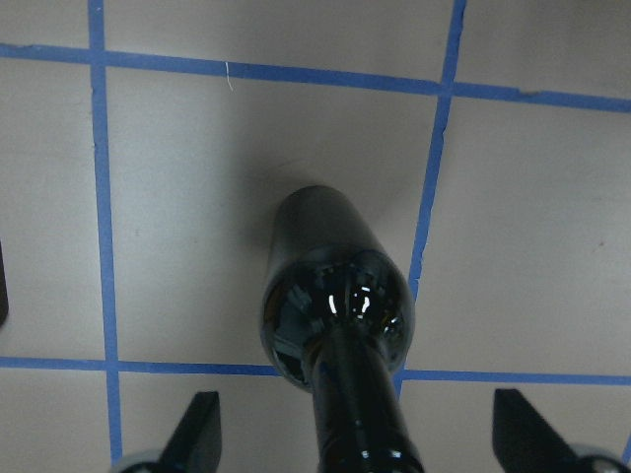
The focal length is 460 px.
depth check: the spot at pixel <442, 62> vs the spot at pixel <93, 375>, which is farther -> the spot at pixel <93, 375>
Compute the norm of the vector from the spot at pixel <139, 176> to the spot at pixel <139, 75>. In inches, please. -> 2.8 inches
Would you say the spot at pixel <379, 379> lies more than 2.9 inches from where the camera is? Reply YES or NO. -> YES
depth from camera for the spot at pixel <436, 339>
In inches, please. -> 15.4 inches
